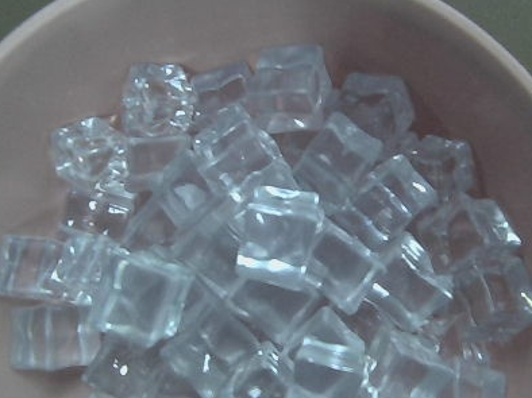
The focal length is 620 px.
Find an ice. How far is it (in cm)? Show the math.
Position in the image: (50, 339)
Opposite edges: (11, 337), (99, 337)
Size in pixels = 99 - 11 = 88 px
True size ≈ 2.9 cm
Distance = focal length * true size / size in pixels = 620 * 2.9 / 88 = 20.4 cm
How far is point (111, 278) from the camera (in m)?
0.197
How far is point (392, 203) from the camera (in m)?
0.208
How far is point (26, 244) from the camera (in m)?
0.211
